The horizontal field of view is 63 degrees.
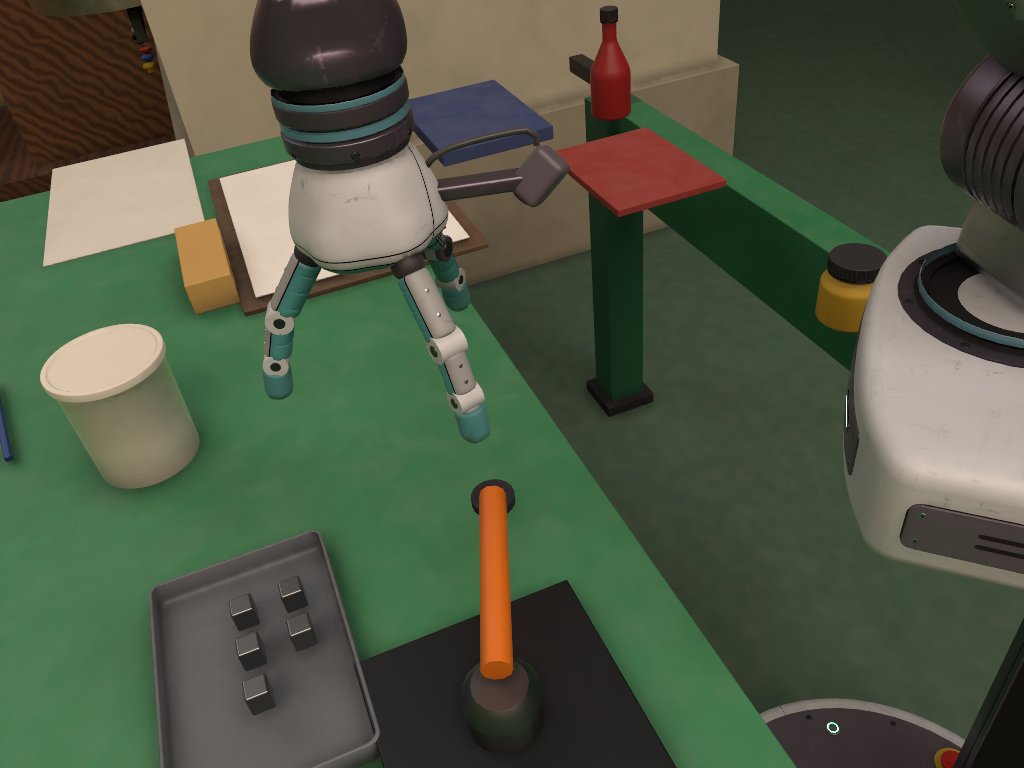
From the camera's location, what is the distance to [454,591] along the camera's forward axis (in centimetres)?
71.0

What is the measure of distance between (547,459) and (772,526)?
3.762 ft

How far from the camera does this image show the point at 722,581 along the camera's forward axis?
5.623 ft

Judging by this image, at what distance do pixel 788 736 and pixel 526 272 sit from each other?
1792 millimetres

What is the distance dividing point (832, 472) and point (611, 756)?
1.513 m

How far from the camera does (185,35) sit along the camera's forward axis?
80.29 inches

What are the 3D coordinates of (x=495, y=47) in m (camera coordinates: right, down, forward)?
(-0.046, -0.945, 2.346)

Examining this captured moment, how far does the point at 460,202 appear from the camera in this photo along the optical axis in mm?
2520

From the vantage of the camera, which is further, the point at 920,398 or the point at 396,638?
the point at 396,638

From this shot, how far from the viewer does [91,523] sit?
0.815 meters

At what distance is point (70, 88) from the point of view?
354.8cm

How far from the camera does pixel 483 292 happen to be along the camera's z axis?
266.0 cm

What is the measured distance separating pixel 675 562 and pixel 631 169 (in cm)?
86.8

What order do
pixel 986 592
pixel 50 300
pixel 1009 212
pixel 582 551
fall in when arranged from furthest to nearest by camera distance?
pixel 986 592
pixel 50 300
pixel 582 551
pixel 1009 212

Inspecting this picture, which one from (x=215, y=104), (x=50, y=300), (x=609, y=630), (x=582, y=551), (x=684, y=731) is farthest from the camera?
(x=215, y=104)

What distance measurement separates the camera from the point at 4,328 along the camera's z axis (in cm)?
111.8

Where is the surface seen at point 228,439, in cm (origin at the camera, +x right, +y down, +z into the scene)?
(-30.3, 5.9, 89.4)

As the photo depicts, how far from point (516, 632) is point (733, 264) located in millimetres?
954

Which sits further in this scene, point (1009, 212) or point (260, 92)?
point (260, 92)

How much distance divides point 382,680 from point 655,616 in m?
0.220

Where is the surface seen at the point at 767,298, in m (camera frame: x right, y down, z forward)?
(0.416, -0.139, 1.362)

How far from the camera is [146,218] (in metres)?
1.335

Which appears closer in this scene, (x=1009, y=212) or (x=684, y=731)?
(x=1009, y=212)
